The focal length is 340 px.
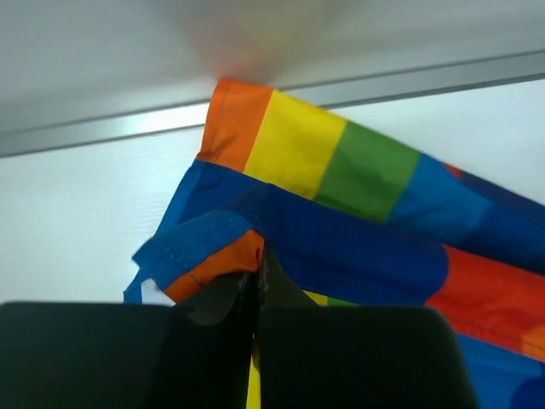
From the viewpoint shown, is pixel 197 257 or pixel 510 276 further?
pixel 510 276

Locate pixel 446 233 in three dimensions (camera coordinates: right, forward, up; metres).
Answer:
(0.157, 0.299, -0.023)

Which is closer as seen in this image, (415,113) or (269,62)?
(269,62)

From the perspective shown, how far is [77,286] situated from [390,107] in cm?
33.8

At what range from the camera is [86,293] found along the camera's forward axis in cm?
30.8

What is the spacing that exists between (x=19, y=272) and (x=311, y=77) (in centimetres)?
32.7

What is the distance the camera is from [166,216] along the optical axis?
0.290 metres

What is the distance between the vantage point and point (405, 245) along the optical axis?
26.0cm

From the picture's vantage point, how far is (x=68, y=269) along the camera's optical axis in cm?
30.9

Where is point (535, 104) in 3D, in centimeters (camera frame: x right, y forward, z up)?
(24.9, 31.3, 9.8)

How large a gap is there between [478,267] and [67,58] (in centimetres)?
33.6

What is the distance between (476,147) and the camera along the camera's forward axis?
312 millimetres

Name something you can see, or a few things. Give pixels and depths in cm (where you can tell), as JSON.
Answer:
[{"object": "metal strip", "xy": [102, 132], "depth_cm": 31.6}, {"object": "cloth", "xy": [341, 204]}]

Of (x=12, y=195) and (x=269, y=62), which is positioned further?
(x=12, y=195)

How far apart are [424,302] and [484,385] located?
0.089 m

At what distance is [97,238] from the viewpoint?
1.018 ft

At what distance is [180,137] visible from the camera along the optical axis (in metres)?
0.315

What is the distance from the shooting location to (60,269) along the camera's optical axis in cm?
30.9
